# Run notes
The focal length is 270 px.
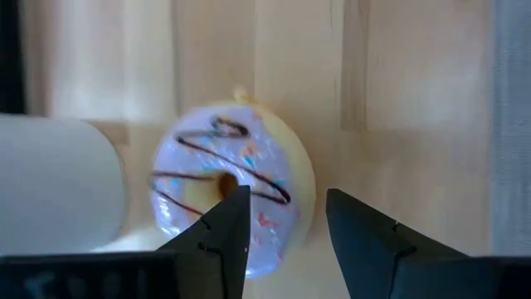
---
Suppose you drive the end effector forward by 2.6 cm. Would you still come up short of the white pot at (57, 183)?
yep
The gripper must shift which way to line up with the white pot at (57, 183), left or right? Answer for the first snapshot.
left
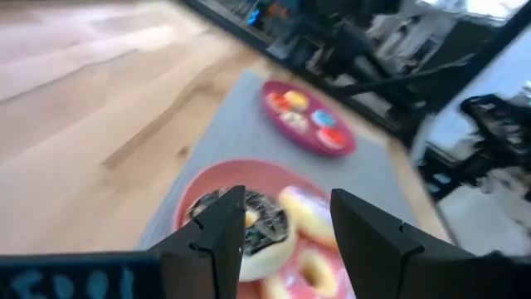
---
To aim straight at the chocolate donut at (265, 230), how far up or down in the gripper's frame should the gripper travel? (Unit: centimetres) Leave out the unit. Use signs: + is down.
5.5
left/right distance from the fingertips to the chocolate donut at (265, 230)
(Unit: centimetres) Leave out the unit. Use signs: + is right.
-1.2
